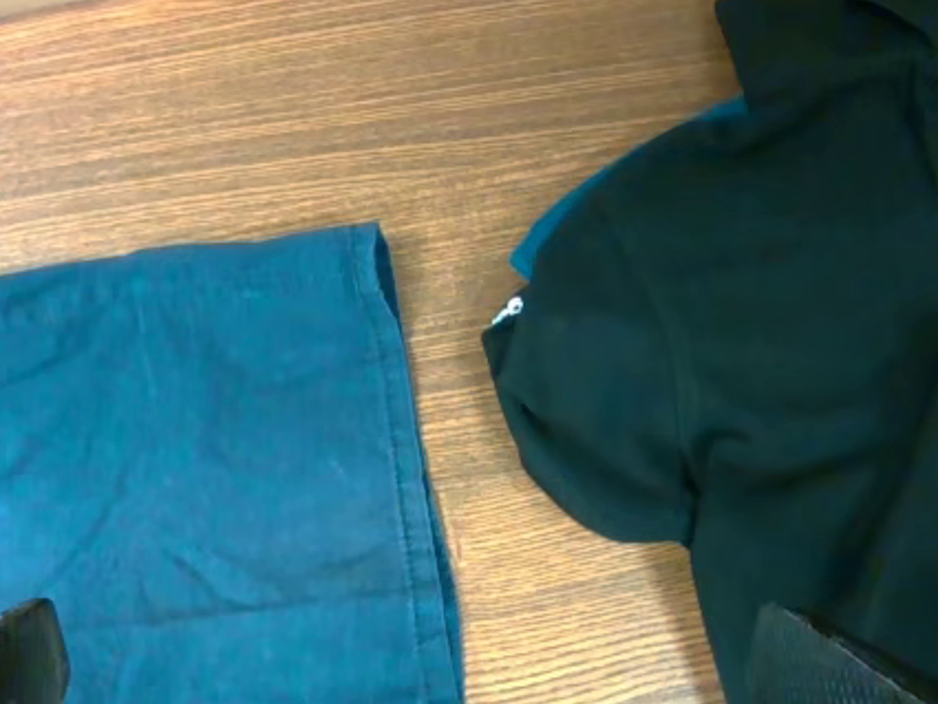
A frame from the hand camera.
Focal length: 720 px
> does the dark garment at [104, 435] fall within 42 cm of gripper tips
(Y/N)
Y
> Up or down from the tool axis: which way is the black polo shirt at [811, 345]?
down
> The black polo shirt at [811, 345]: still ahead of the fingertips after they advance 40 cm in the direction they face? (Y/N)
N
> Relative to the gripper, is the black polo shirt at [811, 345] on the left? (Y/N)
N
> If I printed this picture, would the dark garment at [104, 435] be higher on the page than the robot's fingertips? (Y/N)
Y
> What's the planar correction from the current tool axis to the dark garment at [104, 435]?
left by 14.2 cm, then down by 8.4 cm
